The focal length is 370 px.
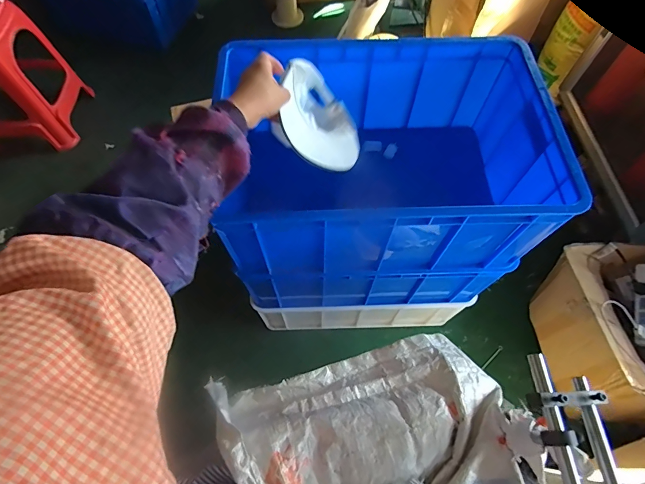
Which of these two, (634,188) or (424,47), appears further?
(634,188)

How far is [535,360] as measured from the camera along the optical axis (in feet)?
1.468

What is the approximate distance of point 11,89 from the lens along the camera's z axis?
1397 millimetres

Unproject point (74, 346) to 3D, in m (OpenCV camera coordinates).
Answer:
(-0.149, 0.063, 0.224)

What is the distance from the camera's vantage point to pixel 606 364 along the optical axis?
2.982 feet

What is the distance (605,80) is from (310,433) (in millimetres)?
1504

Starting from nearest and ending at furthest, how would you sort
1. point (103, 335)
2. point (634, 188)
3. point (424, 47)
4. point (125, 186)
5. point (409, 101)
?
point (103, 335) < point (125, 186) < point (424, 47) < point (409, 101) < point (634, 188)

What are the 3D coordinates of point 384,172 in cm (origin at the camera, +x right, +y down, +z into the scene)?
(15.2, -17.2, 92.0)

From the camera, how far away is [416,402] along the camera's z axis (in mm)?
535

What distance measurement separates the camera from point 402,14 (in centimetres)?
189.3

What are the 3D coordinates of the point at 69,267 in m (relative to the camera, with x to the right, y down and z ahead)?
(-0.169, 0.017, 0.250)

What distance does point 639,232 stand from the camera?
110.6 centimetres

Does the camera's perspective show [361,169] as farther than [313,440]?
Yes

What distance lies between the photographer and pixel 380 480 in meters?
0.479

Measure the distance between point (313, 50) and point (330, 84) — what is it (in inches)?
3.59

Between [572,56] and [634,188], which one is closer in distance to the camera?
[634,188]

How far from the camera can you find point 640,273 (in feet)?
3.498

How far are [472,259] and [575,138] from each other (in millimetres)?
946

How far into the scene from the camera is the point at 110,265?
11.25 inches

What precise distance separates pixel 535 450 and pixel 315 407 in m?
0.285

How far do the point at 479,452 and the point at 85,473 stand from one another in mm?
490

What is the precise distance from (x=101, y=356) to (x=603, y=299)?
1187 mm

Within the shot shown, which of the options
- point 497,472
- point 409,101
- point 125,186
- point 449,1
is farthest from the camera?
point 449,1
